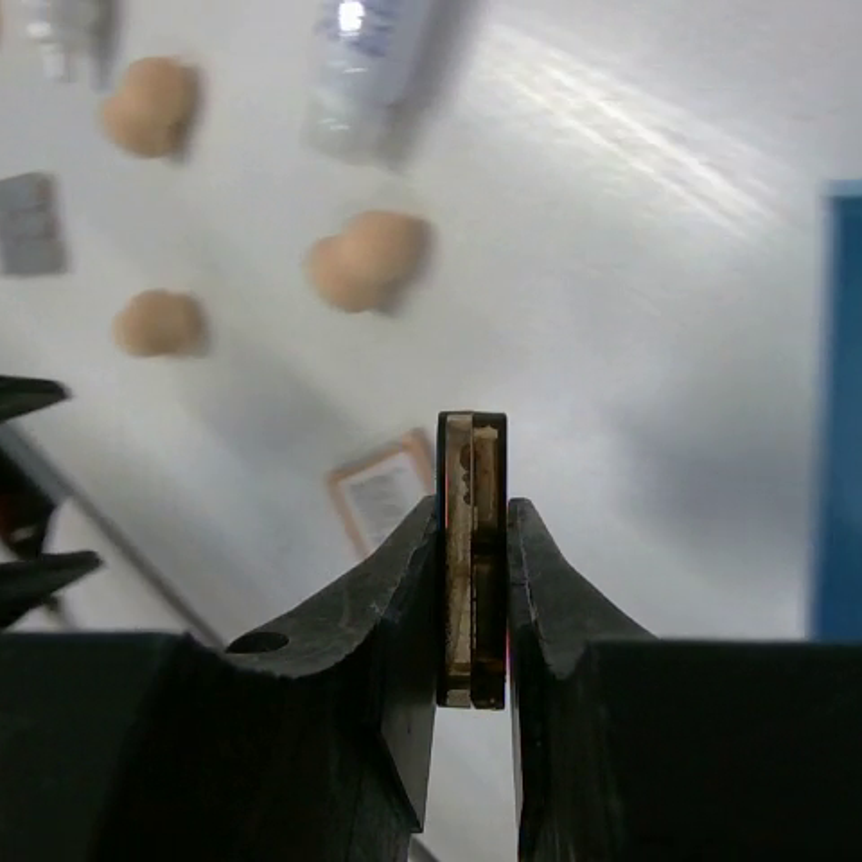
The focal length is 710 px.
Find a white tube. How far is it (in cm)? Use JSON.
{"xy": [370, 40], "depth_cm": 28.9}
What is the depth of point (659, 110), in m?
0.275
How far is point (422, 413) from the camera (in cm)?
36.5
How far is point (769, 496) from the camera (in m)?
0.289
